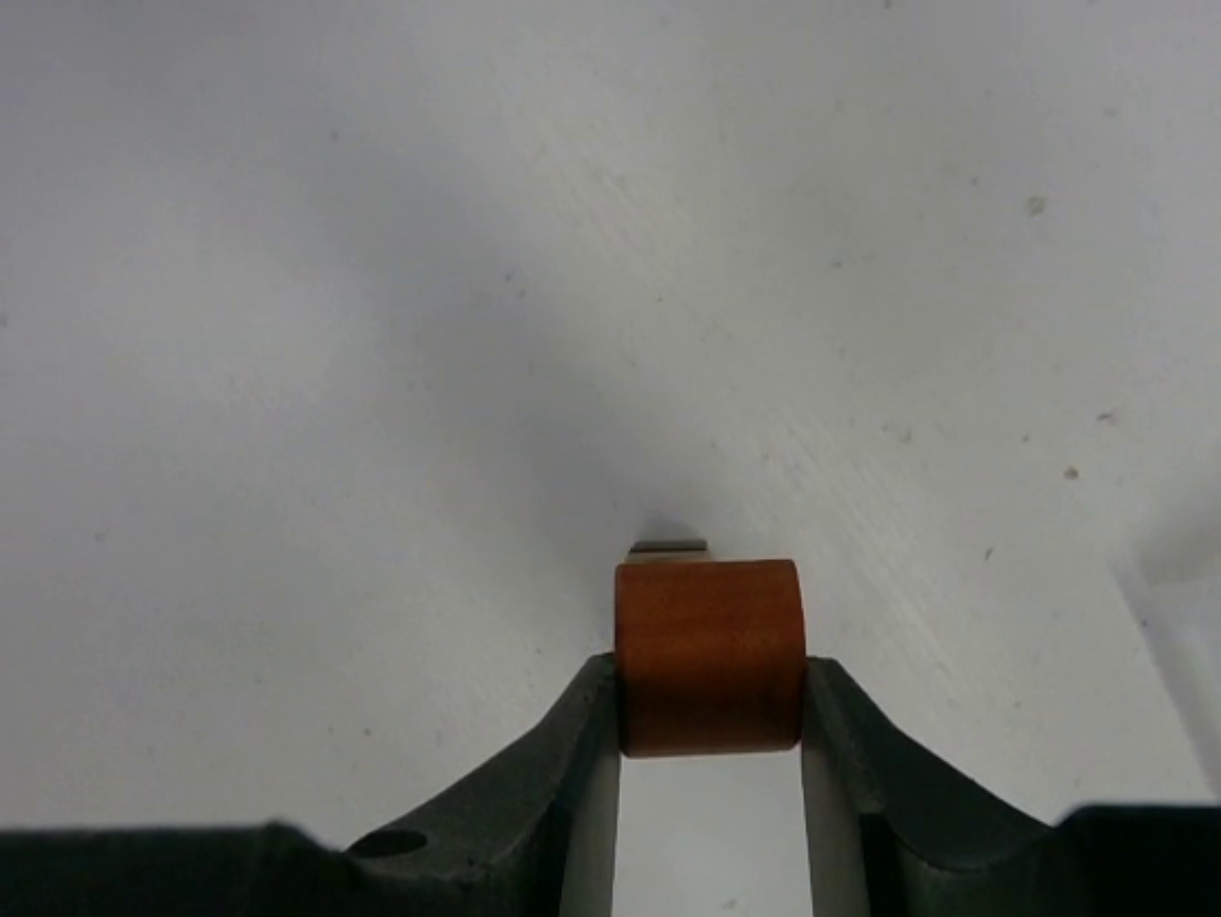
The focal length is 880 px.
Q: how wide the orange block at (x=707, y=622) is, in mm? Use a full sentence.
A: The real-world width of the orange block at (x=707, y=622) is close to 30 millimetres.
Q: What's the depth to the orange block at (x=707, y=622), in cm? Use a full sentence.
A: The camera sees the orange block at (x=707, y=622) at a depth of 14.2 centimetres.
